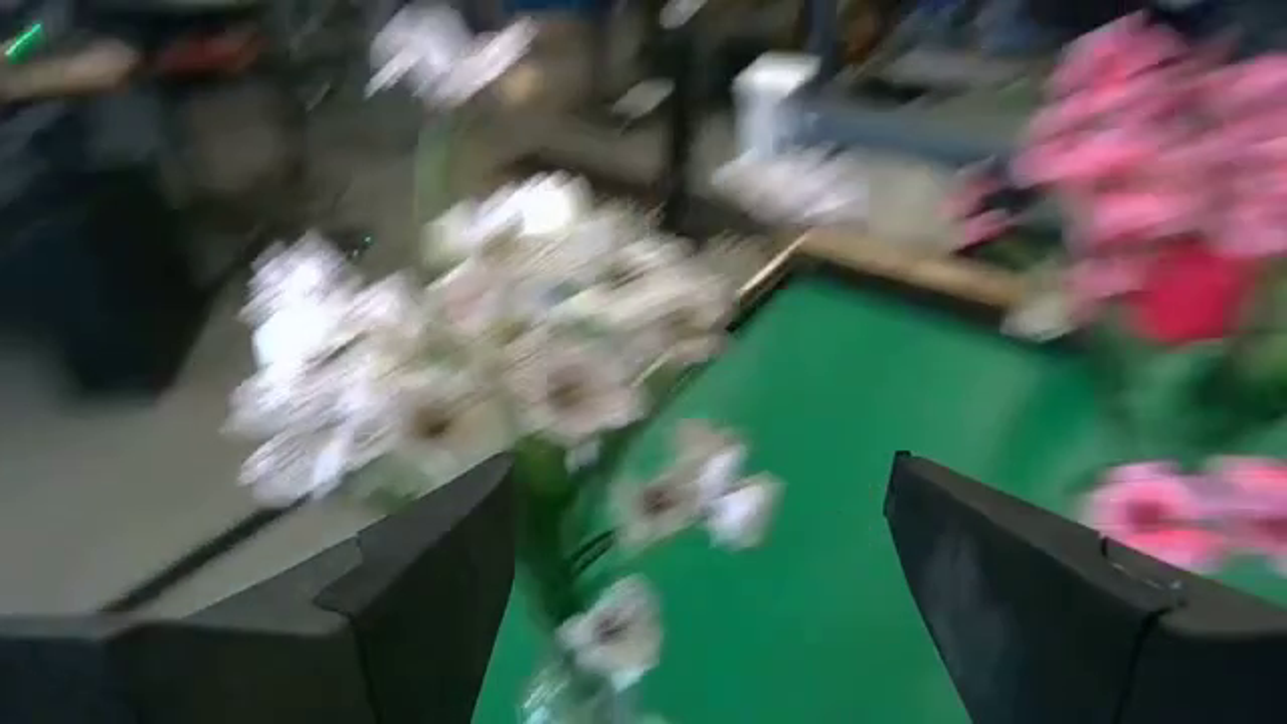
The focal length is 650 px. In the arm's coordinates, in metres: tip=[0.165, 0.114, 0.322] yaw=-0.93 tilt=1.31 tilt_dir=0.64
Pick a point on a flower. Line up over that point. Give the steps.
Flower: at (1147, 505)
Where the gripper would land: below the image
Error right in the image ≈ 0.162 m
Error up in the image ≈ 0.077 m
Image right, in the arm's axes = (cos(yaw), sin(yaw)) = (cos(-0.93), sin(-0.93)) = (0.598, -0.802)
Image up, in the arm's axes = (-sin(yaw), cos(yaw)) = (0.802, 0.598)
Move = error right · image right + error up · image up = 0.162 · (0.598, -0.802) + 0.077 · (0.802, 0.598) = (0.159, -0.084) m
Goal = tip + move = (0.165, 0.114) + (0.159, -0.084) = (0.324, 0.030) m
Distance to move = √(0.159² + (-0.084)²) = 0.180 m
Lined up before the move (within 0.02 m)? 0.180 ≥ 0.02, so no
